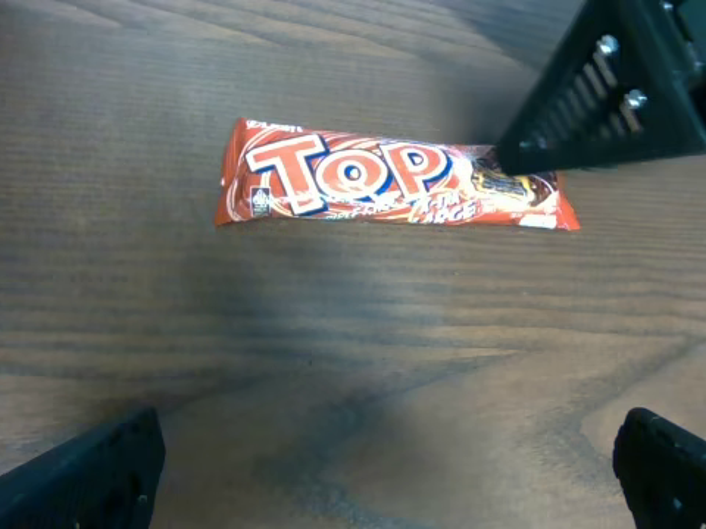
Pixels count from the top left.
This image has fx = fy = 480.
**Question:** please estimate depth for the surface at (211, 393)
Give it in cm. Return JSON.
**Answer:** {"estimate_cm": 17.8}

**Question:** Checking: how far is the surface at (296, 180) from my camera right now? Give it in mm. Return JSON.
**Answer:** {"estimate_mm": 208}

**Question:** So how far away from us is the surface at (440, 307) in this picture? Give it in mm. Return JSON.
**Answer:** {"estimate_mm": 212}

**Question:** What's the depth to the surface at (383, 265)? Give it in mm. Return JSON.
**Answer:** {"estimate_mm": 216}

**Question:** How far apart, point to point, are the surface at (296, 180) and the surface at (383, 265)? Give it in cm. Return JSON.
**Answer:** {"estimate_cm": 5.3}

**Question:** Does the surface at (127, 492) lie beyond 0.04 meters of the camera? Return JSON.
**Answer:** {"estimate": true}

